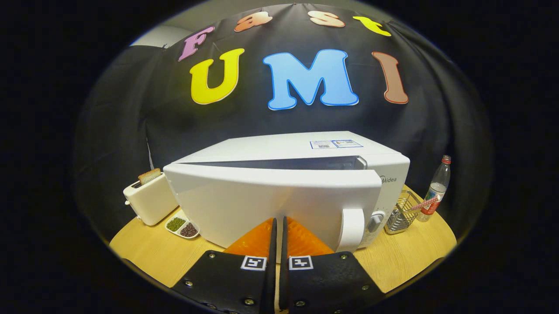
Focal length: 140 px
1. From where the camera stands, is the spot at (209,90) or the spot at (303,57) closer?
spot at (303,57)
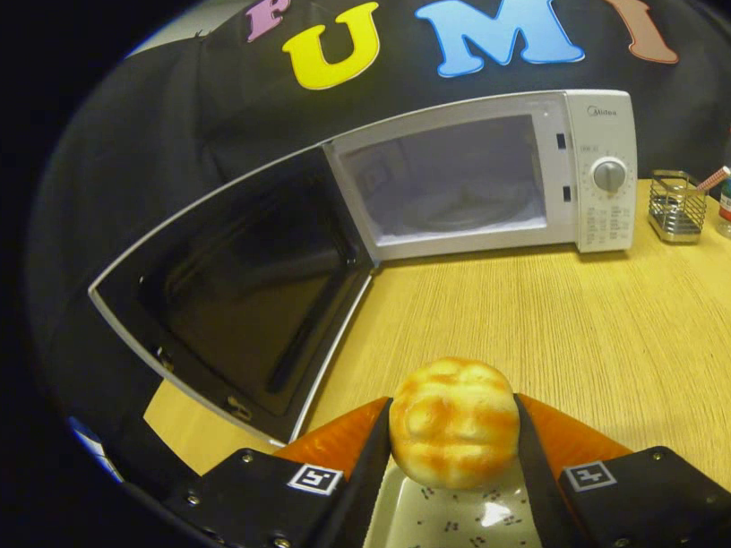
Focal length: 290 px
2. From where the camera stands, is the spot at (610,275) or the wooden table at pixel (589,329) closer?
wooden table at pixel (589,329)
